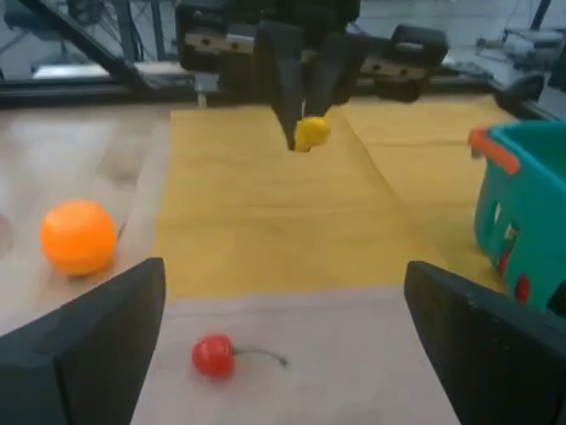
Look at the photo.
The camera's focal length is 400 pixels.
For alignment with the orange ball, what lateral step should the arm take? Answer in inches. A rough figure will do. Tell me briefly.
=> 5 inches to the left to line up with the orange ball.
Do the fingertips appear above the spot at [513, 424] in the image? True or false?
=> True.
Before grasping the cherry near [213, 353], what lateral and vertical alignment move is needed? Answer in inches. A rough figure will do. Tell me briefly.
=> Correction is 1 inch to the left and 4 inches down.
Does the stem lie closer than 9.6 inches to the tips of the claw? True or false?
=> True
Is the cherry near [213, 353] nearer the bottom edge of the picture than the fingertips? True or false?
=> True.
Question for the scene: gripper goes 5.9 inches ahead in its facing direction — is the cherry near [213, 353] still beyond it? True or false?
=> False
